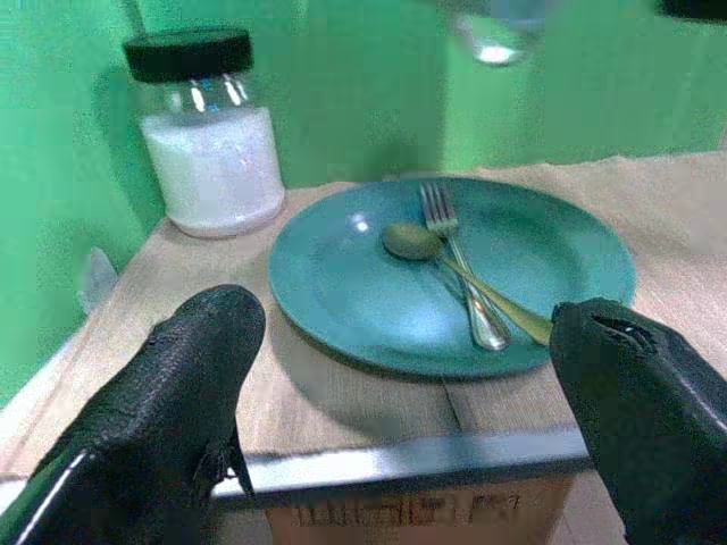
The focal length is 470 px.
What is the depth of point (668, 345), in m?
0.072
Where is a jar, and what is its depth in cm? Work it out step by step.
Pixel: (206, 124)
Edge pixels: (147, 143), (269, 118)
Span in the image = sqrt((269 - 147)^2 + (143 - 118)^2) = 125 px
Physical span ≈ 9.7 cm
Depth = focal length * physical span / span in the image = 470 * 9.7 / 125 = 36.5 cm
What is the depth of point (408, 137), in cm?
45.3
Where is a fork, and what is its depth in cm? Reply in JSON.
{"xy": [491, 334], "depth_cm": 25.4}
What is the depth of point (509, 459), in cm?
21.0
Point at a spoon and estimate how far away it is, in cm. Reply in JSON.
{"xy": [407, 241], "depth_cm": 31.9}
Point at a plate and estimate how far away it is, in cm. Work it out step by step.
Pixel: (392, 312)
Edge pixels: (268, 264), (633, 290)
Span in the image = sqrt((633 - 268)^2 + (290 - 264)^2) = 366 px
Physical span ≈ 21.5 cm
Depth = focal length * physical span / span in the image = 470 * 21.5 / 366 = 27.6 cm
